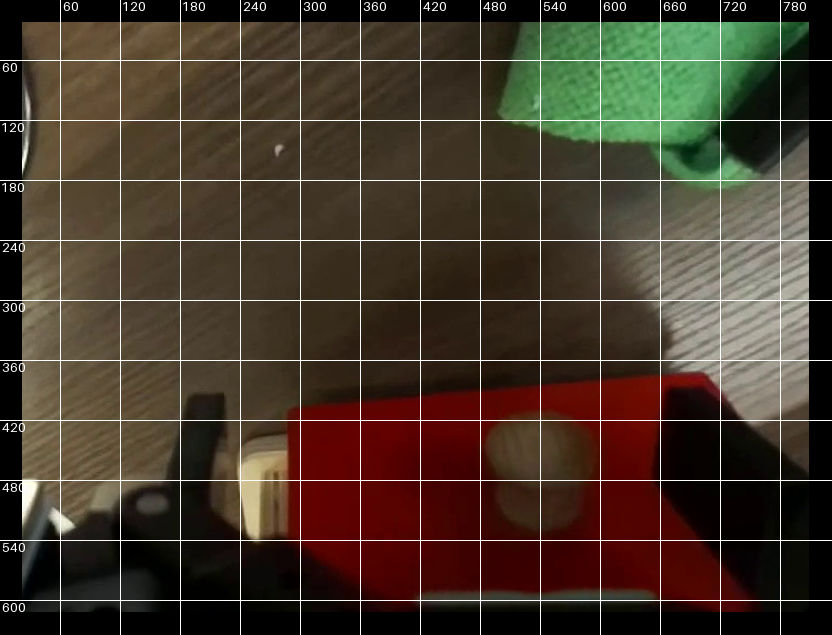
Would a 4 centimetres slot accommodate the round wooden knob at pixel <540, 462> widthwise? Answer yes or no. Yes
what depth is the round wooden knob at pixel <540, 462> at 16.2 centimetres
